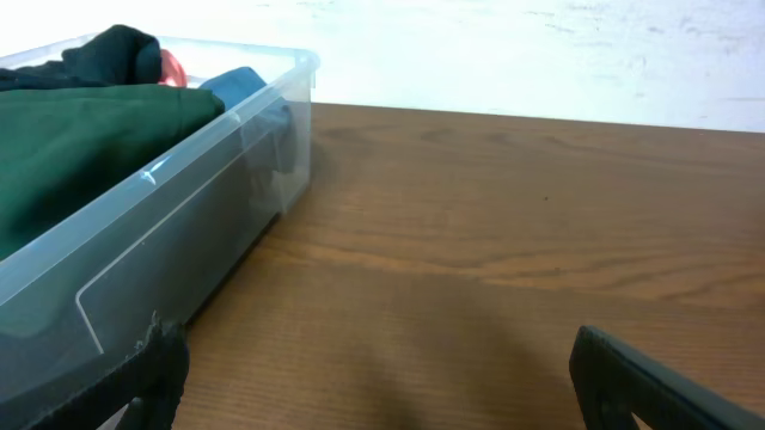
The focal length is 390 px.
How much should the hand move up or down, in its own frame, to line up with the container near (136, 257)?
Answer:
For the arm to point straight at the container near (136, 257), its up/down shift in the gripper's own frame is 39 mm down.
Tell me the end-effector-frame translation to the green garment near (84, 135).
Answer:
It's 170 mm to the left, 20 mm up and 146 mm forward.
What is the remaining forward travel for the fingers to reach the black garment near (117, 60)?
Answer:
285 mm in the pointing direction.
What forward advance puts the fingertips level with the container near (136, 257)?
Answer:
110 mm or so.
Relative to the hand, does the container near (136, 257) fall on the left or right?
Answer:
For the container near (136, 257), it's left.
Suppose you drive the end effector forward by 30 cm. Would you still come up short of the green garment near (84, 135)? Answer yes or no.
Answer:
No.
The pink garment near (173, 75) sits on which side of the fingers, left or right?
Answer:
Left, judging by the image.
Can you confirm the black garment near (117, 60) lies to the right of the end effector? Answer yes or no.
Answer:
No.
